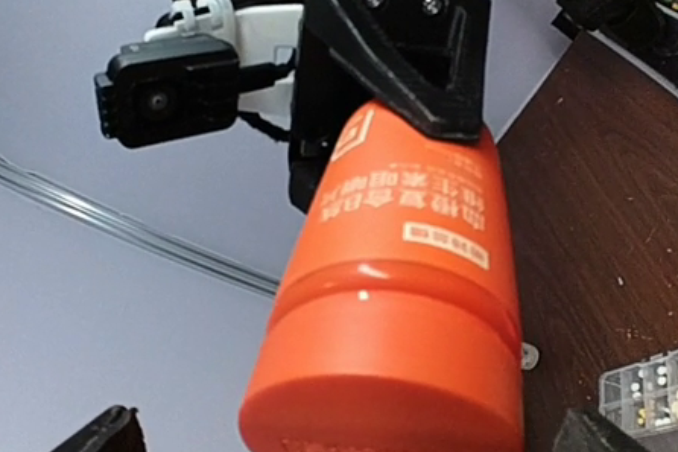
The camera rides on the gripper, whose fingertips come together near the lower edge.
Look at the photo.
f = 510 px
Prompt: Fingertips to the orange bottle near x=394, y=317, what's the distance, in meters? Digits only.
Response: 0.035

